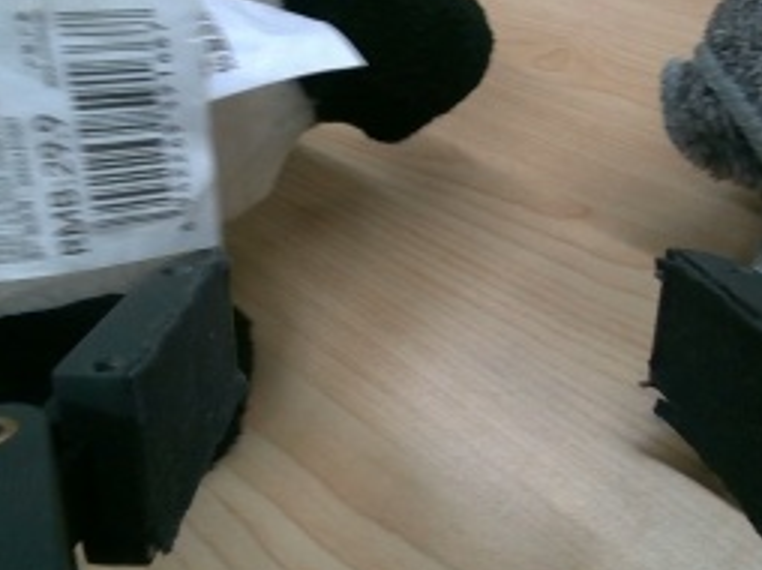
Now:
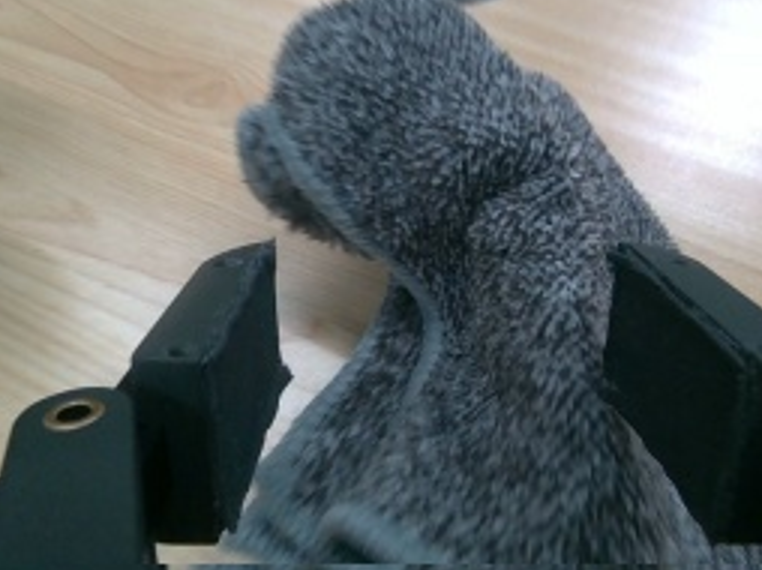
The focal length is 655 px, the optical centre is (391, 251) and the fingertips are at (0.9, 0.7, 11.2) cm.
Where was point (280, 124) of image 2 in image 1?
[723, 70]
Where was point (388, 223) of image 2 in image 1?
out of view
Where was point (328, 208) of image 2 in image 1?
out of view
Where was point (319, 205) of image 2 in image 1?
[753, 141]
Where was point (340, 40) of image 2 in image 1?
out of view
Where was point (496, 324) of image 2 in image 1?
out of view
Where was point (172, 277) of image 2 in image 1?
[548, 210]
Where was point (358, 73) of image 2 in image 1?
out of view
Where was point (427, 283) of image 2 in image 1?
out of view
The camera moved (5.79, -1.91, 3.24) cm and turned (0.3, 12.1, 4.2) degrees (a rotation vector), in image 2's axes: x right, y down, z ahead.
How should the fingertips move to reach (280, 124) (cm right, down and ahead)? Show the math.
Match in image 1: (723, 70)
Lens distortion: small
With the camera's turn undone = (723, 70) rotated by (-0.3, -12.1, -4.2) degrees = (551, 70)
Parallax in x = 551 − 280 = 271 px
Pixels from centre = 551 − 391 = 160 px
Depth = (focal length × move right − pixels from centre × move ahead) ÷ parallax = (655 × 5.79 − 160 × 3.24) ÷ 271 = (3792.45 − 518.4) ÷ 271 = 3274.05 ÷ 271 = 12.1 cm
Right of the camera = (x − centre x) × depth ÷ focal length = (280 − 391) × 12.1 ÷ 655 = -2.1 cm
Down from the camera = (y − centre y) × depth ÷ focal length = (124 − 251) × 12.1 ÷ 655 = -2.3 cm
Offset = (right, down, depth) − fingertips = (-2.1, -2.3, 12.1) − (0.9, 0.7, 11.2) = (-3.0, -3.0, 0.9) cm
Between the fingers? no
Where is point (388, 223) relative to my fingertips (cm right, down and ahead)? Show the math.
Match in image 1: out of view, so can't triangulate
Depth ≈ 11.9 cm
Right of the camera = (x − centre x) × depth ÷ focal length = (388 − 391) × 11.9 ÷ 655 = -0.1 cm
Down from the camera = (y − centre y) × depth ÷ focal length = (223 − 251) × 11.9 ÷ 655 = -0.5 cm
Offset = (right, down, depth) − fingertips = (-0.1, -0.5, 11.9) − (0.9, 0.7, 11.2) = (-1.0, -1.2, 0.7) cm
Between the fingers? maybe
